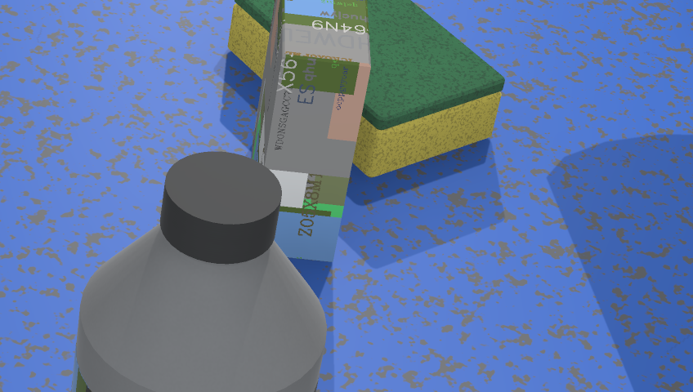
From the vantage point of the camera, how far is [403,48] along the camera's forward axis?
80.7cm

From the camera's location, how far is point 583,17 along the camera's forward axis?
2.957 ft

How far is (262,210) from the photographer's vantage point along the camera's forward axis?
0.528m

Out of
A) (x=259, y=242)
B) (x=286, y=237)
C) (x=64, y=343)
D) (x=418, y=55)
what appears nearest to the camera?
(x=259, y=242)

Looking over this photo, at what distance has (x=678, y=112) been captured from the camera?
0.855m

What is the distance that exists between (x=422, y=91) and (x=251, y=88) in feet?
0.246

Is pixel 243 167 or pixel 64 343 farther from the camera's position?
pixel 64 343

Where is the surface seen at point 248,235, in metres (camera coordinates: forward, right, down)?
(0.526, -0.025, 0.010)

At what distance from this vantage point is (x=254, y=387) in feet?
1.762

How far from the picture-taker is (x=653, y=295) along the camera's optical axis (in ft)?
2.487

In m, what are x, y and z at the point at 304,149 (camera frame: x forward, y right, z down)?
(0.712, -0.014, -0.016)

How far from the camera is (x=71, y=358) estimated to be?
685 millimetres

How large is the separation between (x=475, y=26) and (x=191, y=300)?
376mm

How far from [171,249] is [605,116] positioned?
13.62 inches

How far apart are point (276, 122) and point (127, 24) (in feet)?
0.523

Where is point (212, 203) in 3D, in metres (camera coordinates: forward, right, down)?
(0.527, -0.034, 0.002)

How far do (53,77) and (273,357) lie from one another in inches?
11.67

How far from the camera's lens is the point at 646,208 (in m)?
0.799

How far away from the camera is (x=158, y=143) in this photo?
2.572 feet

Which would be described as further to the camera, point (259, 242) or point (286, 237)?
point (286, 237)

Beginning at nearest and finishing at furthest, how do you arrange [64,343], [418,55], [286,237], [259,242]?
1. [259,242]
2. [64,343]
3. [286,237]
4. [418,55]

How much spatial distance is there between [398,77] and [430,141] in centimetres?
2.7
